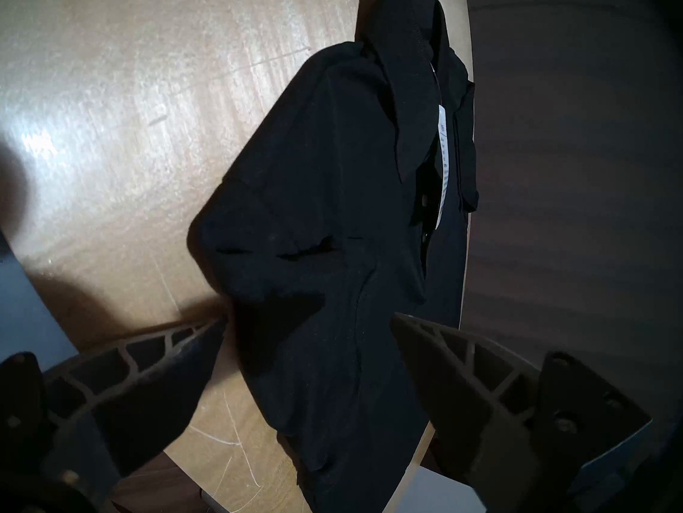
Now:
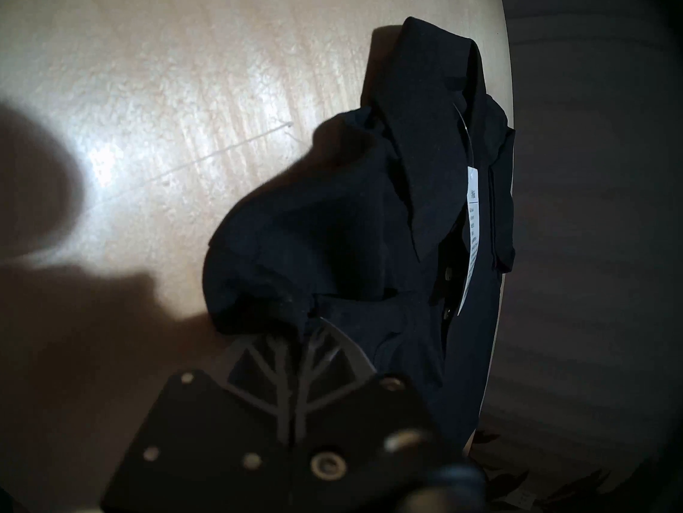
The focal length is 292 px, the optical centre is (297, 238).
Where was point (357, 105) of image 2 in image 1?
[352, 40]
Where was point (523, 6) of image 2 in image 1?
out of view
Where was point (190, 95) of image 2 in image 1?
[246, 15]
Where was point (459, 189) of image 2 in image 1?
[432, 117]
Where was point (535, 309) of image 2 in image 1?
[499, 259]
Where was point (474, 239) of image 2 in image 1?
[445, 167]
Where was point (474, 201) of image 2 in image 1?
[443, 134]
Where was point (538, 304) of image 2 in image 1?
[501, 254]
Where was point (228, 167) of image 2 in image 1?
[271, 73]
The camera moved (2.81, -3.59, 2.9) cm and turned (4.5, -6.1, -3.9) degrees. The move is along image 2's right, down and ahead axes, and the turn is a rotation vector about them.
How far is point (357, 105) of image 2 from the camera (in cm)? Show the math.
Match in image 1: (352, 40)
Lens distortion: too large to triangulate
Depth by eye ≈ 13.3 cm
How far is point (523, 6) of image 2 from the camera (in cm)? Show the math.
Match in image 1: out of view, so can't triangulate
Depth by eye ≈ 63.6 cm
